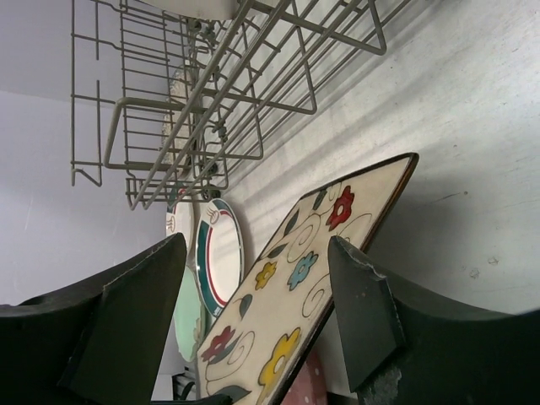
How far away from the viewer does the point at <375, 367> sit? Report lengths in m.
I'd estimate 0.085 m.
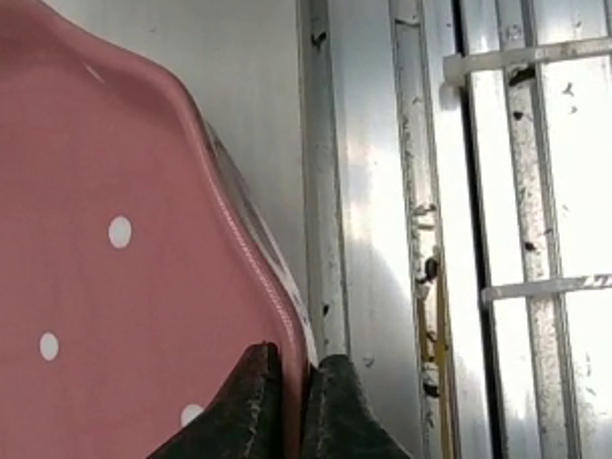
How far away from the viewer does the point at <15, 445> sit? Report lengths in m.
I'd estimate 0.190 m.
